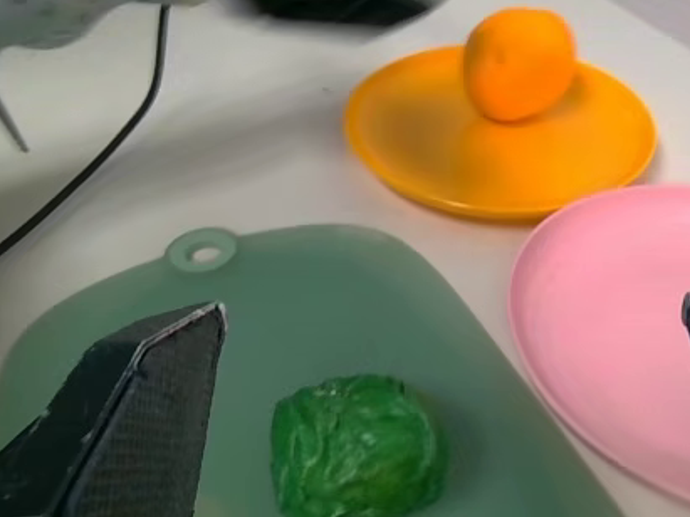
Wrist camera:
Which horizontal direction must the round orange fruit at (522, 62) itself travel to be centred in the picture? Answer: left
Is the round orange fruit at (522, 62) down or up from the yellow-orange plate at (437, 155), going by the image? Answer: up
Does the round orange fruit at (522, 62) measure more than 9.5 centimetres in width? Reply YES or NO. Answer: NO.
